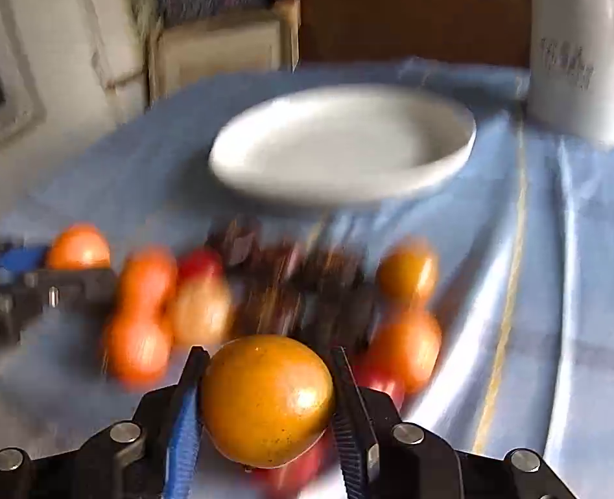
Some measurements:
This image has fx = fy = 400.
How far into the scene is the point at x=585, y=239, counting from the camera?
approx. 26.1 cm
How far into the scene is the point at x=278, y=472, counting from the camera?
approx. 15.0 cm
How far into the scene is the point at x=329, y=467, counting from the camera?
approx. 16.5 cm
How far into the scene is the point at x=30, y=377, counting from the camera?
approx. 22.2 cm
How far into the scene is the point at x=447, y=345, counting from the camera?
approx. 20.8 cm
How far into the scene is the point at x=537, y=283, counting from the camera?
approx. 23.7 cm
